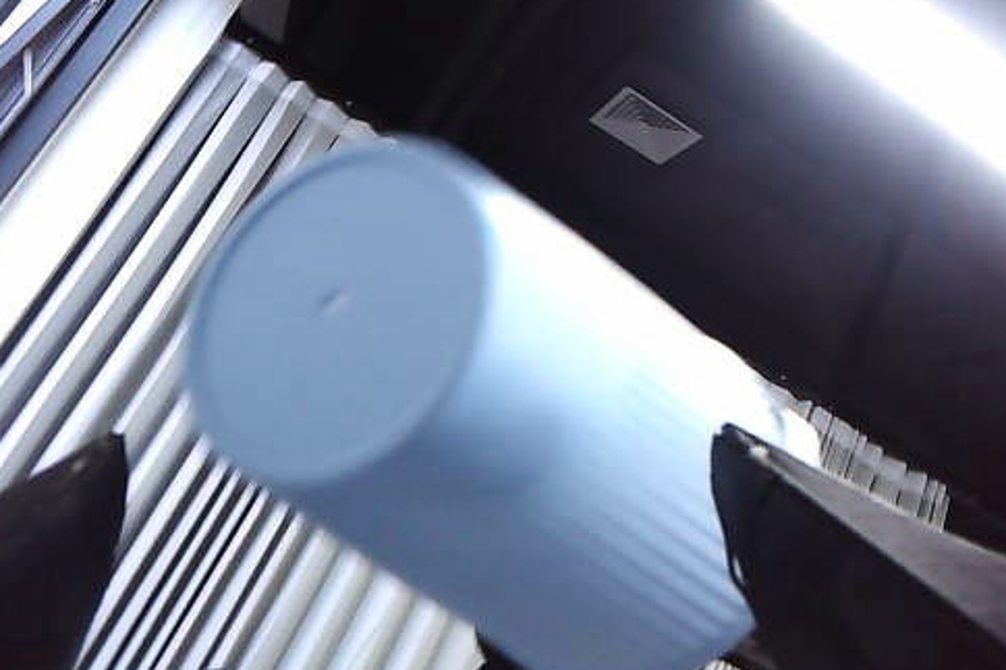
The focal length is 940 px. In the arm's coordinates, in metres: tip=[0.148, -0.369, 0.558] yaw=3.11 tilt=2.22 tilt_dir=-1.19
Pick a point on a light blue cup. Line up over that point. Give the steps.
Light blue cup: at (467, 413)
Going straight down, the gripper lands at: (421, 459)
Offset right in the image ≈ 0.002 m
Offset up in the image ≈ 0.008 m
Image right, in the arm's axes = (cos(yaw), sin(yaw)) = (cos(3.11), sin(3.11)) = (-1.000, 0.032)
Image up, in the arm's axes = (-sin(yaw), cos(yaw)) = (-0.032, -1.000)
Move = offset right × image right + offset up × image up = 0.002 × (-1.000, 0.032) + 0.008 × (-0.032, -1.000) = (-0.002, -0.008) m
Goal = tip + move = (0.148, -0.369) + (-0.002, -0.008) = (0.146, -0.377) m
Distance to move = √((-0.002)² + (-0.008)²) = 0.008 m
Lined up before moving (within 0.02 m)? 0.008 < 0.02, so yes
